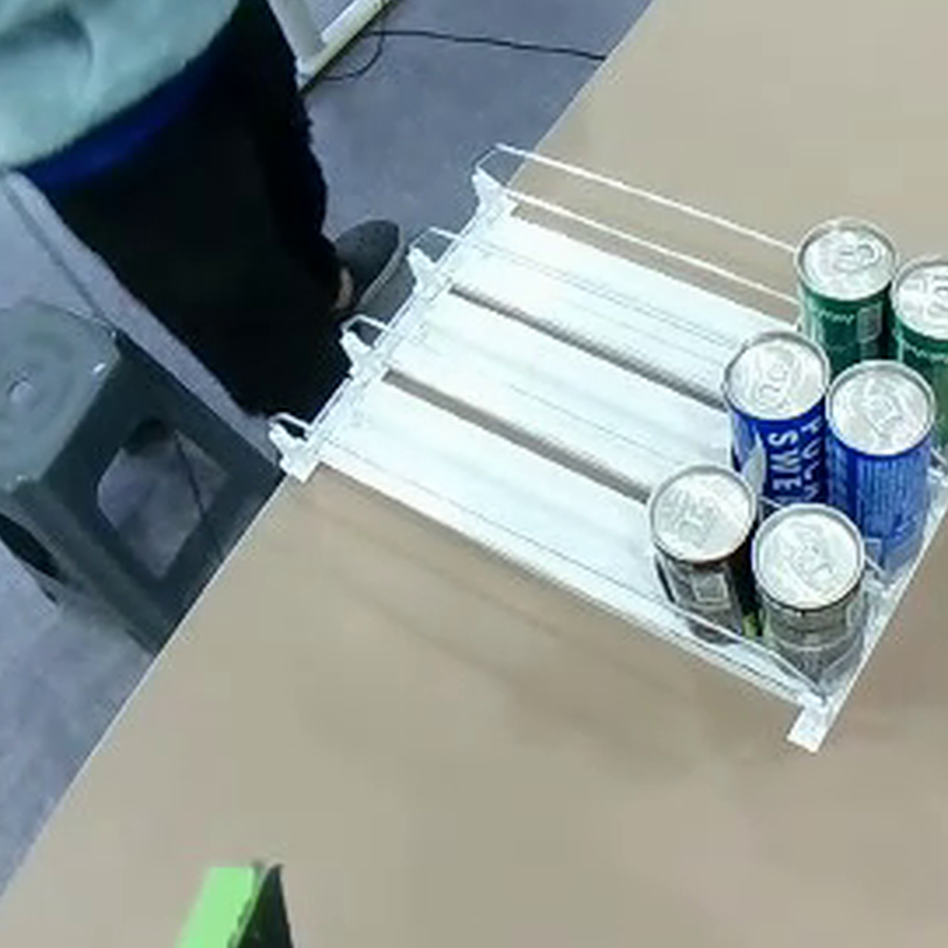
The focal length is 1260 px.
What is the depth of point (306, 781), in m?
0.684
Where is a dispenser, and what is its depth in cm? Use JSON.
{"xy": [550, 337], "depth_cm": 79.6}
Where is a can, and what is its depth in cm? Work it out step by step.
Pixel: (879, 449)
Edge pixels: (827, 468), (928, 468)
Apparent size = 928 - 827 = 101 px
Actual size ≈ 4.9 cm
Distance = focal length · actual size / apparent size = 1260 · 4.9 / 101 = 61.1 cm
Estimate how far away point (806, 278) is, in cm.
62.3
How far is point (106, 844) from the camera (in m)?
0.681
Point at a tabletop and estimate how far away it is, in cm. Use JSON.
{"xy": [659, 827], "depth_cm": 64.4}
